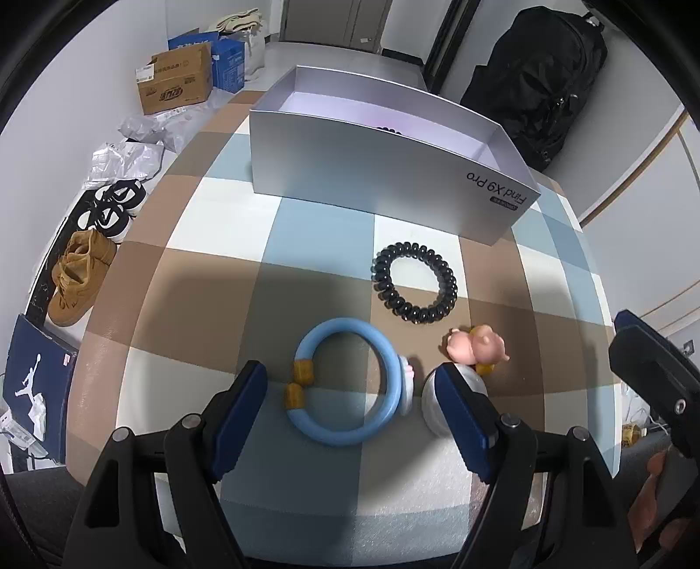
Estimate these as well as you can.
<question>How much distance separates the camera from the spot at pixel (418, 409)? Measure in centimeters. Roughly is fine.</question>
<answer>12 cm</answer>
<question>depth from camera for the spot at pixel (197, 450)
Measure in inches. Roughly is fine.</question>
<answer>2 in</answer>
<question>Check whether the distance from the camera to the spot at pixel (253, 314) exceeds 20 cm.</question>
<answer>no</answer>
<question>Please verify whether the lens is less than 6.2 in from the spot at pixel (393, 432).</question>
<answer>yes</answer>
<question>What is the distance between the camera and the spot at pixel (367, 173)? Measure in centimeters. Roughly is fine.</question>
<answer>14 cm</answer>
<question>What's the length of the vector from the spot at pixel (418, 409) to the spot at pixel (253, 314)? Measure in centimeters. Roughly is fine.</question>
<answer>10 cm</answer>
